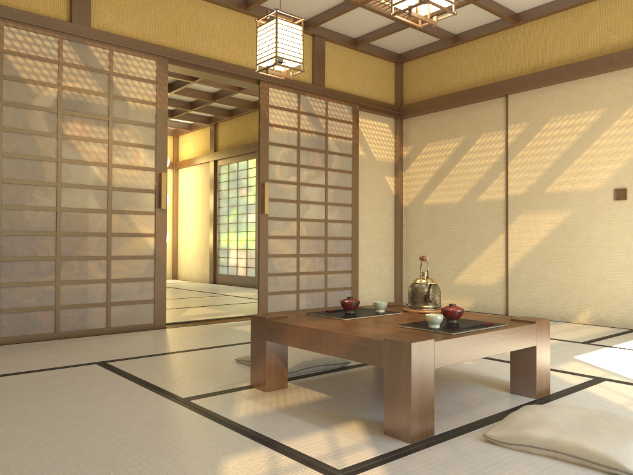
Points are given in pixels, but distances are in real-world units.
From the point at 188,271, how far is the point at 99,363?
7.66 metres

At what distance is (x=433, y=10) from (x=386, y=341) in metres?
1.72

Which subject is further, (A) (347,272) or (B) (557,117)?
(A) (347,272)

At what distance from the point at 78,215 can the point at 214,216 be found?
19.0 ft

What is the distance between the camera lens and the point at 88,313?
416cm

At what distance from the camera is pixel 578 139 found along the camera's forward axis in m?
5.01

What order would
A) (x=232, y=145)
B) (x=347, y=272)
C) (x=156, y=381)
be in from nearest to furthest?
(x=156, y=381) < (x=347, y=272) < (x=232, y=145)

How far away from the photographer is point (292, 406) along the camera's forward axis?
7.70 ft

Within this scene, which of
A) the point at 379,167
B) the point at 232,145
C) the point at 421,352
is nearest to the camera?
the point at 421,352

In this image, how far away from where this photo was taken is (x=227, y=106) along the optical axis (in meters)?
9.26

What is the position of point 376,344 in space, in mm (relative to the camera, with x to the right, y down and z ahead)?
(221, 398, 2034)

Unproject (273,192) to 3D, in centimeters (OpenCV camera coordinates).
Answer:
(-42, -44, 531)

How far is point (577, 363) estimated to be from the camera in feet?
10.6

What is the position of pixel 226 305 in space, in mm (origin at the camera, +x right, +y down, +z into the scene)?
(-1033, 778, 6299)

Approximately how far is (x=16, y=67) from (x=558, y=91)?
15.0 ft

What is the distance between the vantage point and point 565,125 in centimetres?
510

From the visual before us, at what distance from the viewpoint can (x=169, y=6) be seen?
4.73 metres

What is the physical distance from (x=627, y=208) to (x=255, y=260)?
5.64 metres

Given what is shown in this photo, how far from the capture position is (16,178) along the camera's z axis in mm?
3856

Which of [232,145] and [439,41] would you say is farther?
[232,145]

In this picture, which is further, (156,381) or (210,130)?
(210,130)

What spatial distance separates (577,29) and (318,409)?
14.7 feet

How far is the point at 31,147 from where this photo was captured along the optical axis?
3.92m
